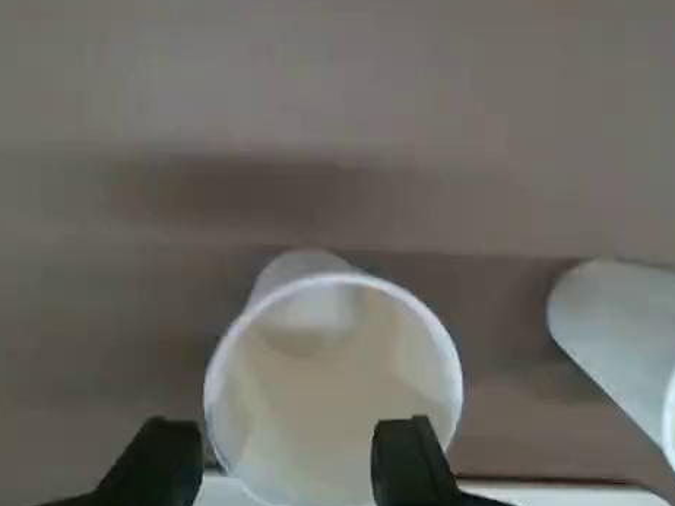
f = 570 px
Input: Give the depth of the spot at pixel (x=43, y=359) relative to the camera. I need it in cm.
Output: 26.0 centimetres
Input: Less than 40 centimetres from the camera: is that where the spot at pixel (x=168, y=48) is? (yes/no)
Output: yes
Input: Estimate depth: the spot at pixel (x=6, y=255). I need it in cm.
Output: 24.9 centimetres
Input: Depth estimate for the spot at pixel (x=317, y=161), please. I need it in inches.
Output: 10.3 inches
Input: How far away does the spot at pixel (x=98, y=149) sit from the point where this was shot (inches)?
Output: 9.7 inches
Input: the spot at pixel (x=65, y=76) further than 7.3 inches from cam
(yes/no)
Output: yes
